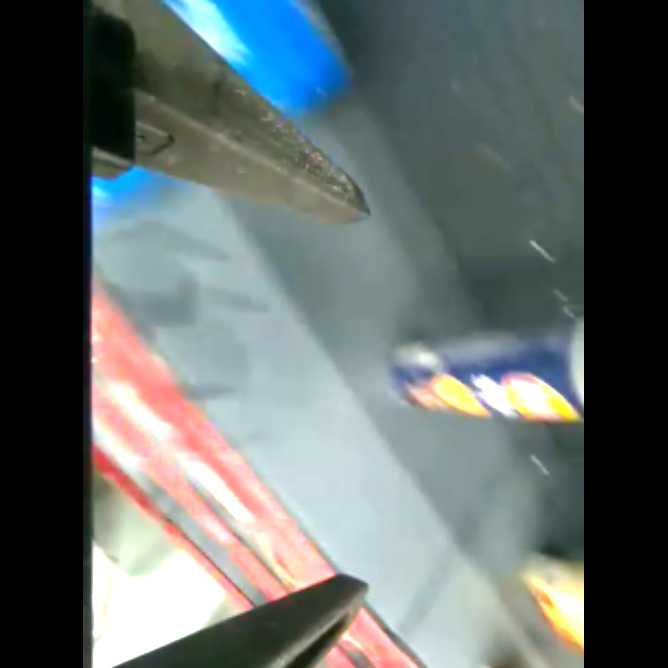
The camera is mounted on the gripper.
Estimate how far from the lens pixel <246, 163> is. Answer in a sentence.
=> The range from the camera to pixel <246, 163> is 90 millimeters.
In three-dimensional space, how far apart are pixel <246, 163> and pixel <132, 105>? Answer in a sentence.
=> The distance from pixel <246, 163> to pixel <132, 105> is 26 millimeters.
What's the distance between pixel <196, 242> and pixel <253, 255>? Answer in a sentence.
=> In the real scene, pixel <196, 242> and pixel <253, 255> are separated by 49 millimeters, point to point.
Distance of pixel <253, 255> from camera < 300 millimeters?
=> No.
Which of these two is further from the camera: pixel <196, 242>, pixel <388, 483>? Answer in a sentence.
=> Of the pair pixel <196, 242> and pixel <388, 483>, the one farther out is pixel <388, 483>.
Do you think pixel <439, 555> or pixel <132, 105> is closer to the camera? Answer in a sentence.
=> For pixel <439, 555> versus pixel <132, 105>, closer to the camera is pixel <132, 105>.
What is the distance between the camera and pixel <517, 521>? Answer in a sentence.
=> Along the camera's viewing axis, pixel <517, 521> is 544 millimeters out.
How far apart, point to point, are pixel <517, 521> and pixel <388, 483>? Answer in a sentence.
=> The direct distance between pixel <517, 521> and pixel <388, 483> works out to 218 millimeters.
